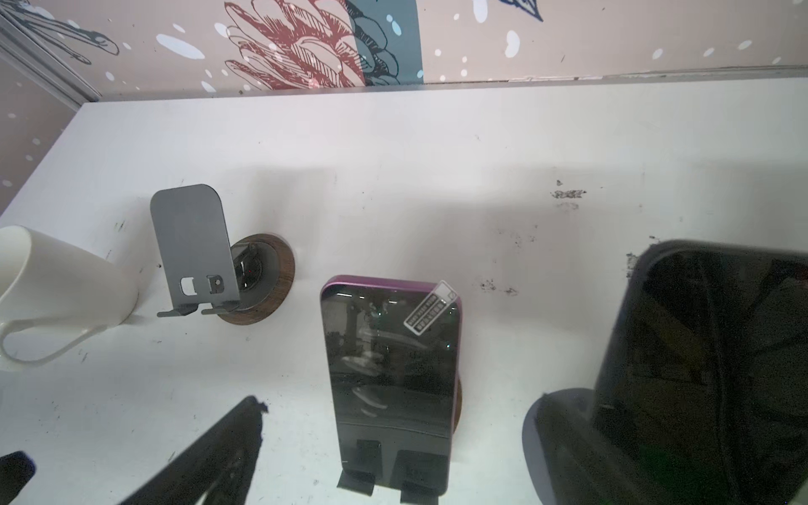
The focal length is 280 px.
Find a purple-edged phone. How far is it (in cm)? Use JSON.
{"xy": [391, 369], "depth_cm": 15.0}
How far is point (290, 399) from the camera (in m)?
0.25
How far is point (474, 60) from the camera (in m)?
0.37
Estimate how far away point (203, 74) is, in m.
0.46
